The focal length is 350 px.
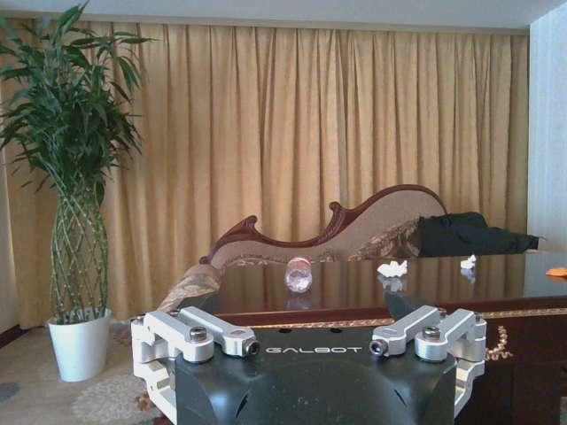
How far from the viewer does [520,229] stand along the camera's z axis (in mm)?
3025

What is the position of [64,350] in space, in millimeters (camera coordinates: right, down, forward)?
(-1242, 753, 1947)

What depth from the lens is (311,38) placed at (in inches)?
109.61

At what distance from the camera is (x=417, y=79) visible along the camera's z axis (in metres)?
2.924

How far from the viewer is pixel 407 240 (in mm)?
2108

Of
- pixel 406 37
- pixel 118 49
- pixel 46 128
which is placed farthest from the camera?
pixel 406 37

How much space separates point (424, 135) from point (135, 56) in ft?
7.866

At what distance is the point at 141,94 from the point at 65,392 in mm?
2046

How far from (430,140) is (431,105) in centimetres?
29.0

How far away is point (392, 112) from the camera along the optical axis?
9.544 ft

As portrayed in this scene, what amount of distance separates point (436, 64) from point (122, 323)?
3337 millimetres

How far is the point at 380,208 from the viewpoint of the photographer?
234.7 centimetres

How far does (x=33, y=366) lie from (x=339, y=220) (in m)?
2.156

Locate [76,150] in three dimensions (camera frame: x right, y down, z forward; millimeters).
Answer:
(-1149, -367, 1913)

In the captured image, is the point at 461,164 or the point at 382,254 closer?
the point at 382,254

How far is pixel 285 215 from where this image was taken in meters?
2.834

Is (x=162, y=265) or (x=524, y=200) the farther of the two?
(x=524, y=200)

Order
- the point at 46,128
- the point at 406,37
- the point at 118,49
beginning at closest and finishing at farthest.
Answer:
the point at 46,128 < the point at 118,49 < the point at 406,37

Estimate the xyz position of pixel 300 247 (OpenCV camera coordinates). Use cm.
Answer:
(10.3, 20.2, 229.5)

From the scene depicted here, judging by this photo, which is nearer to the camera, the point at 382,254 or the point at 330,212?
the point at 382,254

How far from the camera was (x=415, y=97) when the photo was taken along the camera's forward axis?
2.925 m

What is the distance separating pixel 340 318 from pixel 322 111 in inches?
93.30

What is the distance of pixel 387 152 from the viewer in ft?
9.631
